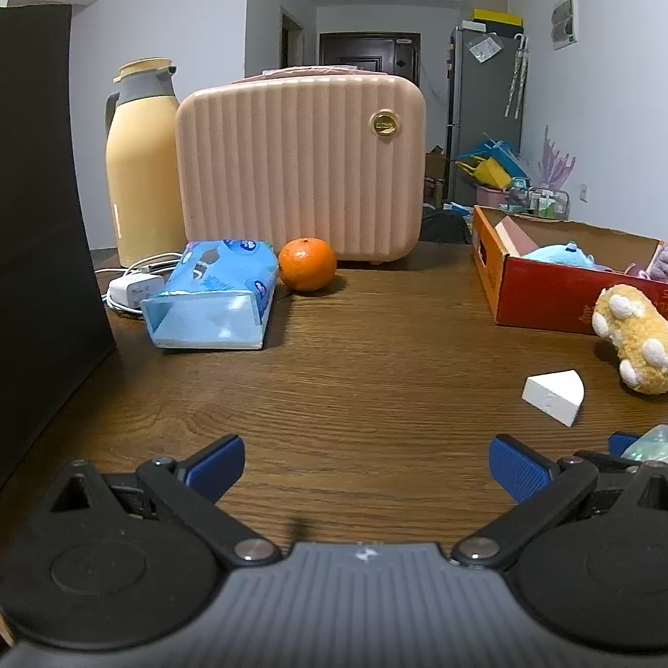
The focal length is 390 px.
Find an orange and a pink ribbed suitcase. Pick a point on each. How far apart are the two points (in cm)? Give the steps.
Orange: pixel (305, 260), depth ≈ 38.2 cm
Pink ribbed suitcase: pixel (291, 154), depth ≈ 38.8 cm
Offset in the image plane ≈ 12.9 cm
Depth offset = 38.8 - 38.2 = 0.6 cm
Total distance = √(offset in the image plane² + depth offset²) = √(12.9² + 0.6²) = 12.9 cm
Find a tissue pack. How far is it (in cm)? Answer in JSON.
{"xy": [217, 298], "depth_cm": 28.3}
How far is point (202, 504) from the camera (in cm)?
7.3
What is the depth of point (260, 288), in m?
0.301
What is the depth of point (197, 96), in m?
0.348
